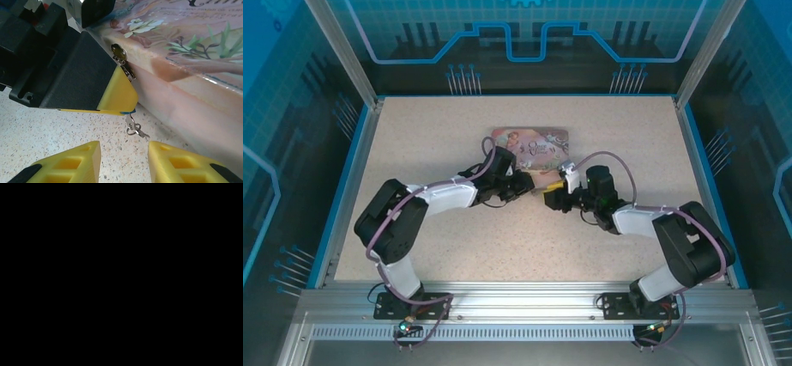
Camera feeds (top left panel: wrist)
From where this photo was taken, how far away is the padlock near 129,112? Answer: ~13.0 centimeters.
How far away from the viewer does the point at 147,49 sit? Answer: ~9.3 centimeters.
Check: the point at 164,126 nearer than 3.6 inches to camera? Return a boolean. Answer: False
